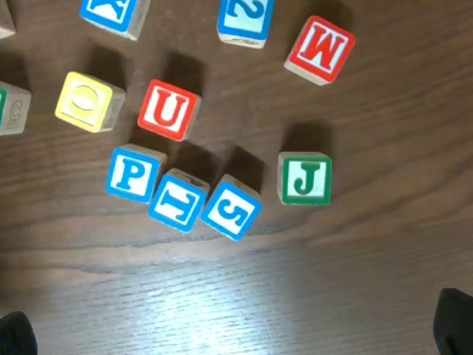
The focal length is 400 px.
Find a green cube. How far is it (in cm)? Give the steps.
Pixel: (304, 180)
Endpoints: (279, 178), (331, 178)
Size in the image = 331 − 279 = 52 px
Real size ≈ 3.2 cm
Depth = focal length × real size ÷ size in the image = 400 × 3.2 ÷ 52 = 24.6 cm
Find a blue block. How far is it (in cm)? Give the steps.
Pixel: (234, 207)
Endpoints: (218, 231), (245, 189)
Size in the image = √((245 − 218)² + (231 − 189)²) = 50 px
Real size ≈ 3.2 cm
Depth = focal length × real size ÷ size in the image = 400 × 3.2 ÷ 50 = 25.6 cm
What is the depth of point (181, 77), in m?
0.27
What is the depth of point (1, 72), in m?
0.27
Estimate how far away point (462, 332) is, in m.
0.08
